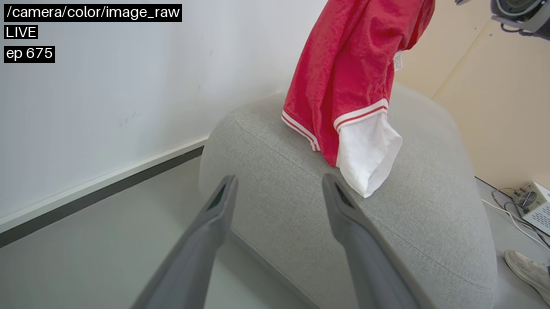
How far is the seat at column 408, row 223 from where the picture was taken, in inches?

Its depth is about 12.0 in.

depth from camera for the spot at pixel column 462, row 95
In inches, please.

Estimated at 49.1 in.

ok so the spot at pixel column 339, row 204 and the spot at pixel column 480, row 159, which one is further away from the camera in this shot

I'd go with the spot at pixel column 480, row 159.

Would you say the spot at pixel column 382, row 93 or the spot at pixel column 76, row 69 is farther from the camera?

Probably the spot at pixel column 76, row 69.

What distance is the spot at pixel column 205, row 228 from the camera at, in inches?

Looks like 3.0 in.

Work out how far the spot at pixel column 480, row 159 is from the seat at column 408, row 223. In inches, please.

60.8 in or so.

